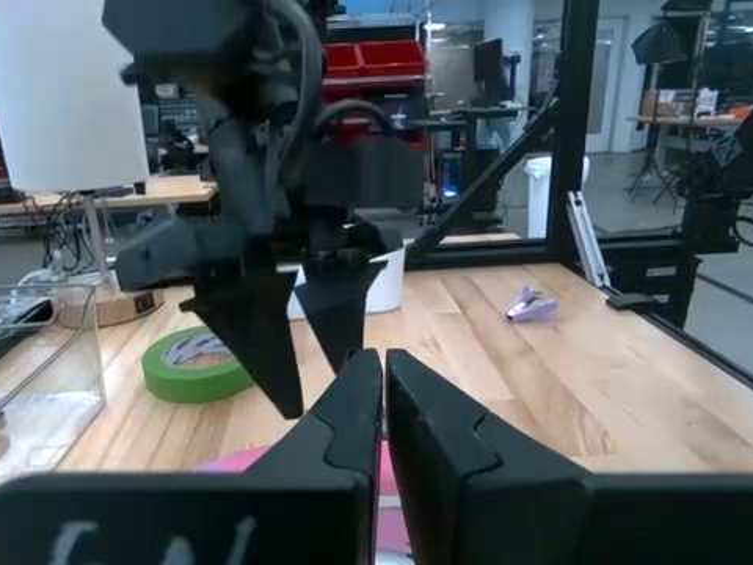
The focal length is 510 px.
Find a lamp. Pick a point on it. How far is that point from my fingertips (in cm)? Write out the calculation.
Where the fingertips would meet: at (385, 376), depth ≈ 11.0 cm
Lamp: at (57, 60), depth ≈ 52.8 cm
Forward = object depth − fingertip depth = 52.8 − 11.0 = 41.8 cm
Right of the fingertips ≈ -30.5 cm
Down from the fingertips ≈ -25.8 cm
Total distance = √(forward² + right² + down²) = √(41.8² + (-30.5)² + (-25.8)²) = 57.8 cm
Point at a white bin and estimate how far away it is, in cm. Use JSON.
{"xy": [538, 165], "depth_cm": 80.2}
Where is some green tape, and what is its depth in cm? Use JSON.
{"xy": [193, 385], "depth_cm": 44.9}
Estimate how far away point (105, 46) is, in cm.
54.9
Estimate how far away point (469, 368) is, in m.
0.49
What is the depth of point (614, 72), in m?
4.80
